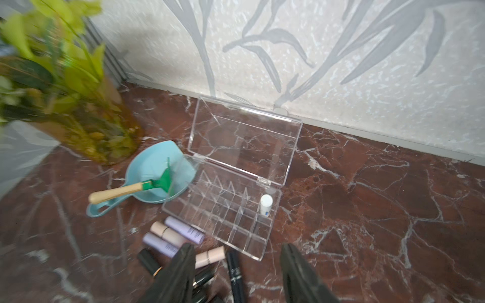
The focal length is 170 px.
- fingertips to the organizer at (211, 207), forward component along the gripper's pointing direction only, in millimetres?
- 202 mm
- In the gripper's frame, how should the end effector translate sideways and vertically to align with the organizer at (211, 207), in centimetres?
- 5.4 cm to the left, then 16.1 cm down
